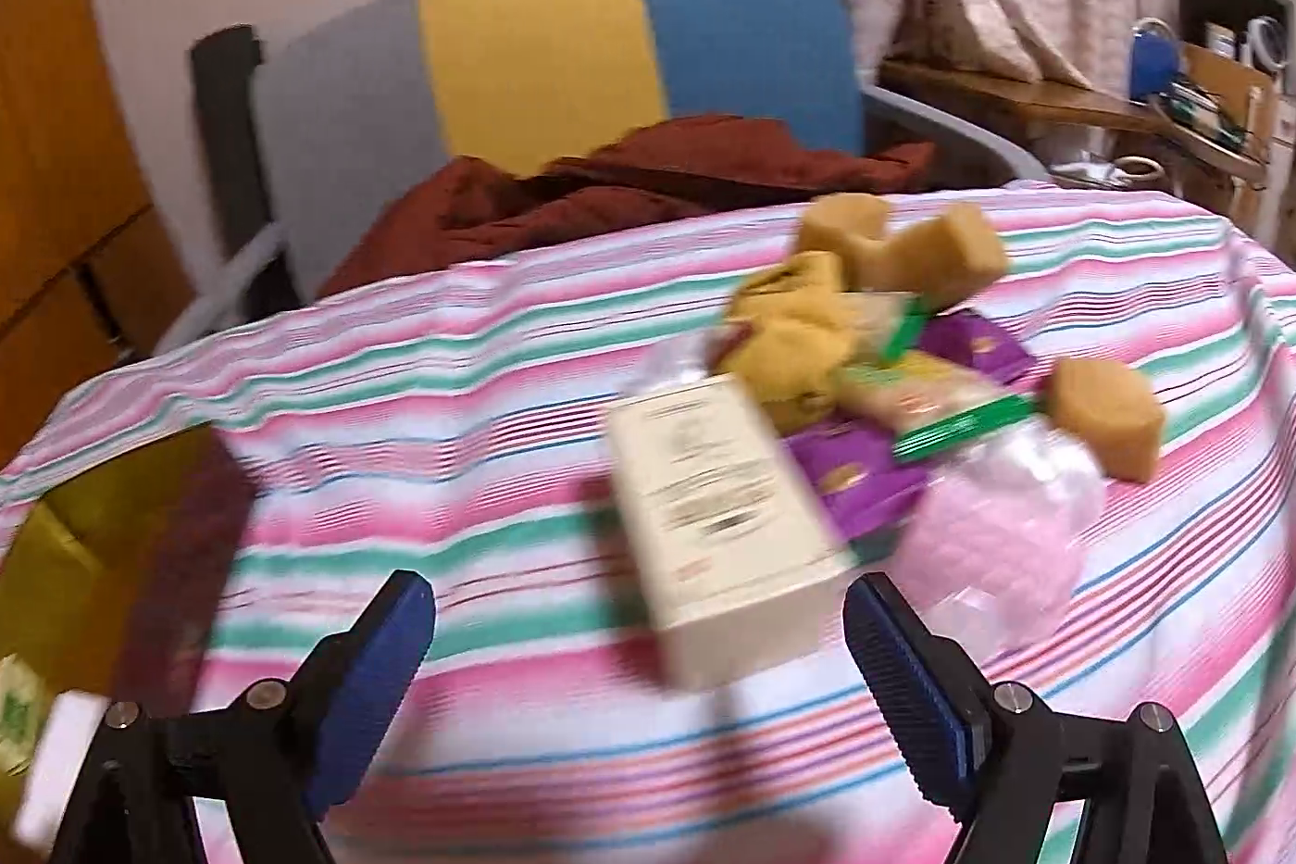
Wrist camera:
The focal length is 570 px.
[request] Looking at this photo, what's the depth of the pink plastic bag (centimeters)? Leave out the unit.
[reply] 15.2
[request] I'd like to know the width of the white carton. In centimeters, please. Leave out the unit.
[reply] 5.5
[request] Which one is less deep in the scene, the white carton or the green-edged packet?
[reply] white carton
